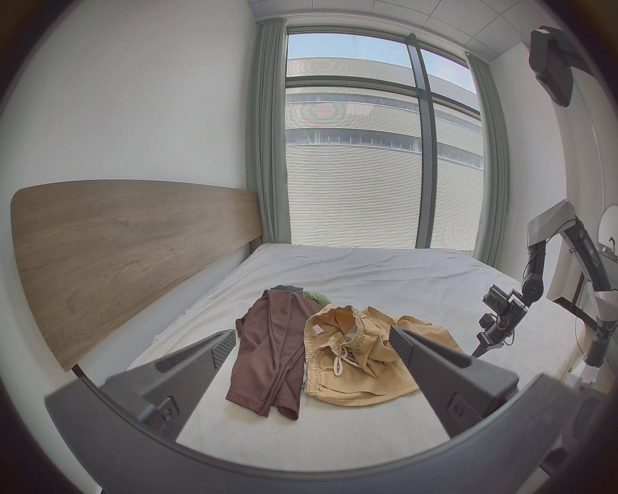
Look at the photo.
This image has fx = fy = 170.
- the spot at pixel x=401, y=174 distance to camera (centimetres): 141.7
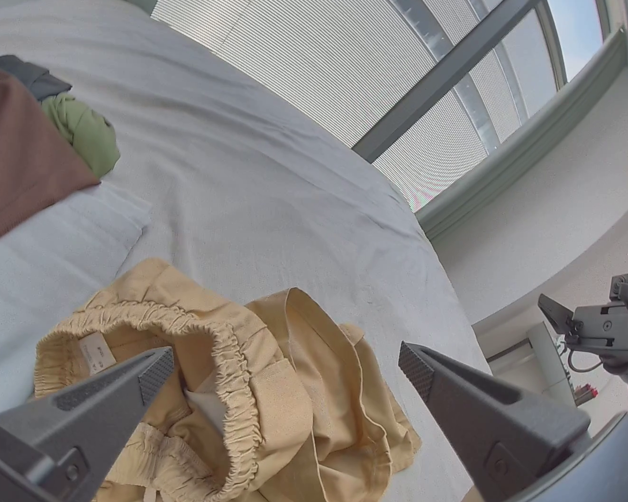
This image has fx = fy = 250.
- the spot at pixel x=62, y=183 distance to camera (centimetres): 14.3
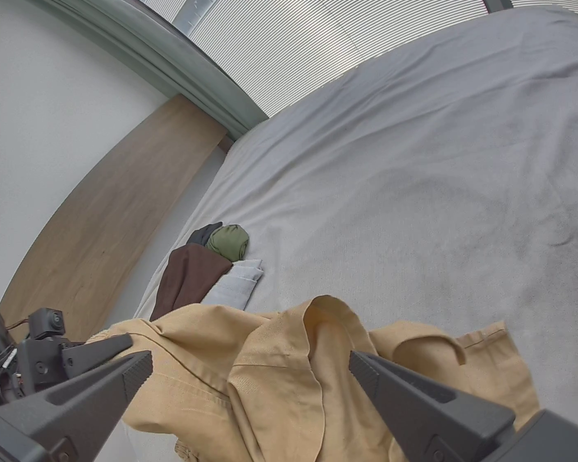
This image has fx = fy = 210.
- the spot at pixel x=96, y=85 distance to camera (centimetres): 70.9
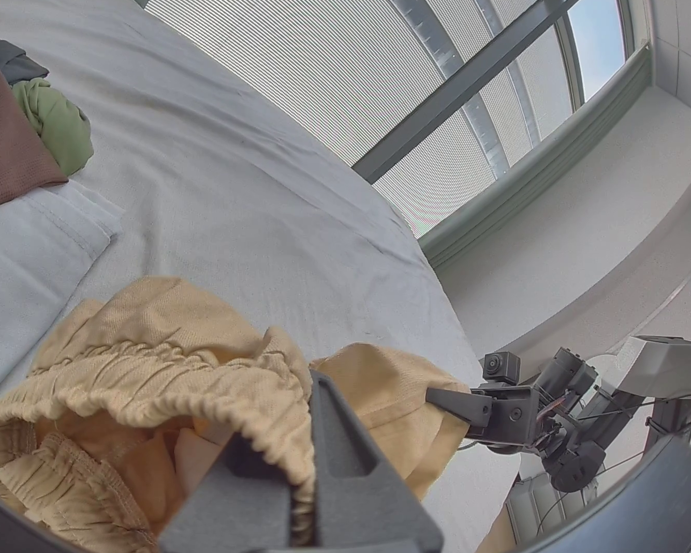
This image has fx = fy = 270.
- the spot at pixel x=413, y=114 distance to camera (centimetres): 130.7
